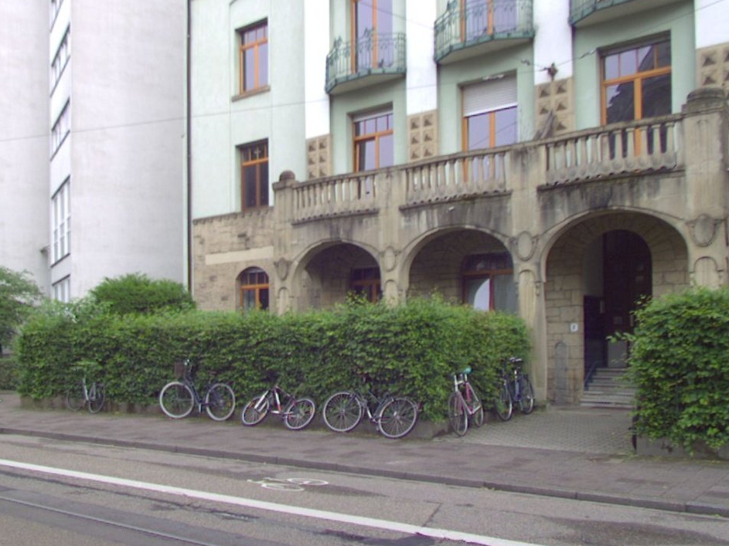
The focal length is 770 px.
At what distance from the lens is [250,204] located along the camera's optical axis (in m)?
26.1

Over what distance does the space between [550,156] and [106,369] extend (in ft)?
33.2

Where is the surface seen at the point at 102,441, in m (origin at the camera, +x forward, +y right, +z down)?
(12.23, -4.35, 2.71)

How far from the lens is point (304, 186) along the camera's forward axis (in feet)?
61.5

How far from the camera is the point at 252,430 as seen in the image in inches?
511

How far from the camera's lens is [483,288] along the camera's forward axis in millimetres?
18170

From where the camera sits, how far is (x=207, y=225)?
23.3 m

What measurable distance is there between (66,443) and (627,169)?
1099cm

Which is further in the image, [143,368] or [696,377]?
[143,368]

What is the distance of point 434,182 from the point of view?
55.0 ft

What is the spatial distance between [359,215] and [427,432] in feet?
22.8

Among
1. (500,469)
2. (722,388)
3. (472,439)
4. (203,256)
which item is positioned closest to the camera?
(500,469)

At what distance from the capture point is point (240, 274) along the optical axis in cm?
2252

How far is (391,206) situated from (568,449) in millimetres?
7786

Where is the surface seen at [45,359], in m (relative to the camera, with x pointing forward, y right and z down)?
(17.66, -7.68, 2.00)

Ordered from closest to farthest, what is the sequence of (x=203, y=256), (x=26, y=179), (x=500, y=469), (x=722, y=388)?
(x=500, y=469) < (x=722, y=388) < (x=203, y=256) < (x=26, y=179)

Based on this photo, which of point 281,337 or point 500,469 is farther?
point 281,337

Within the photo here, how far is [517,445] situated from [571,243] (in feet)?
21.2

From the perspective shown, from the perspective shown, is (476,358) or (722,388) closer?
(722,388)

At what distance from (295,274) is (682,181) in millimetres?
8578

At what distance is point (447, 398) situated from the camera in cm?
1221

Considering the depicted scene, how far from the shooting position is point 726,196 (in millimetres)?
13895

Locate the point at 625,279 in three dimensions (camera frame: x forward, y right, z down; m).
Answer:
(17.81, 5.59, 0.18)
